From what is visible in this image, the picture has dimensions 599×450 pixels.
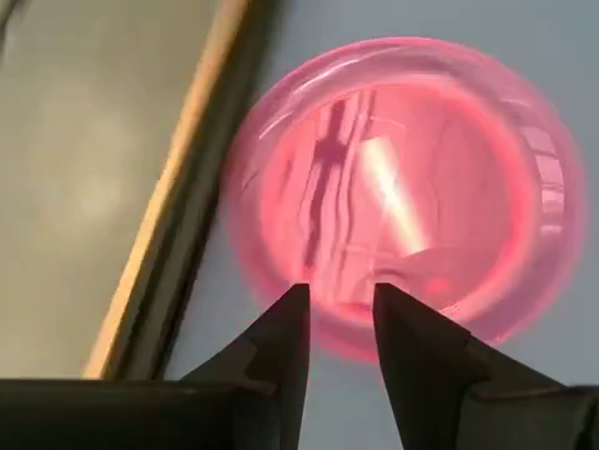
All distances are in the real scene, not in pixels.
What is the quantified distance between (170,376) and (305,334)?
127 millimetres

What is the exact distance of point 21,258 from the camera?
0.684 ft

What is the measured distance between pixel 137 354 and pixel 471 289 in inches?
5.86

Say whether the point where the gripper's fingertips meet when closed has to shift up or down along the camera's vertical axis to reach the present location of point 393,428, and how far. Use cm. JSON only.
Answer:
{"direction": "down", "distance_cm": 6.3}

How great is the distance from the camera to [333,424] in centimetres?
16.7

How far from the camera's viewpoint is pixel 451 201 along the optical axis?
18.2 centimetres

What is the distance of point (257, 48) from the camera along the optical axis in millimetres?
215

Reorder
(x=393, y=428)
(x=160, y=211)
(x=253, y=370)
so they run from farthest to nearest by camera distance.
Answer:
(x=160, y=211)
(x=393, y=428)
(x=253, y=370)

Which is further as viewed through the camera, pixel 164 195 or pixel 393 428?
pixel 164 195

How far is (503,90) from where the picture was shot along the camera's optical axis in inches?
7.75

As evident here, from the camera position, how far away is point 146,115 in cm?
21.7

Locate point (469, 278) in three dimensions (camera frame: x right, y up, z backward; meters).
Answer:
(0.074, -0.023, -0.173)

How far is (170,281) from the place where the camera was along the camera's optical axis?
18.6 centimetres

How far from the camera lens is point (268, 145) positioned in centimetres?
19.6

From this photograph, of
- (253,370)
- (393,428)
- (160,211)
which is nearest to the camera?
(253,370)

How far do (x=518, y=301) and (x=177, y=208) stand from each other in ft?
0.519

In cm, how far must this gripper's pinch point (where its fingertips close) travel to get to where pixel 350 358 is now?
7.5

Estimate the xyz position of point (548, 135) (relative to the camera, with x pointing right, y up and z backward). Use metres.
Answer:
(0.117, 0.042, -0.188)

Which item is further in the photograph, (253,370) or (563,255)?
(563,255)

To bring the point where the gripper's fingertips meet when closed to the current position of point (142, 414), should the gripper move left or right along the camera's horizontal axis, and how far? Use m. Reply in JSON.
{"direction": "left", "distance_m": 0.025}

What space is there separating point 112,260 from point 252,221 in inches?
2.76

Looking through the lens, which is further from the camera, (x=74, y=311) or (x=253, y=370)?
(x=74, y=311)

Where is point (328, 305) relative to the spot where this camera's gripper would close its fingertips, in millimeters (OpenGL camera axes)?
(2, -15, -68)

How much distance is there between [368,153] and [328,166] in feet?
0.066

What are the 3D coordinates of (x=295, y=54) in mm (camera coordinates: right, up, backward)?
(-2, 91, -217)

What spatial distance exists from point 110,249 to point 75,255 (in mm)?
20

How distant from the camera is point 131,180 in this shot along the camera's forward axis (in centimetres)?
20.7
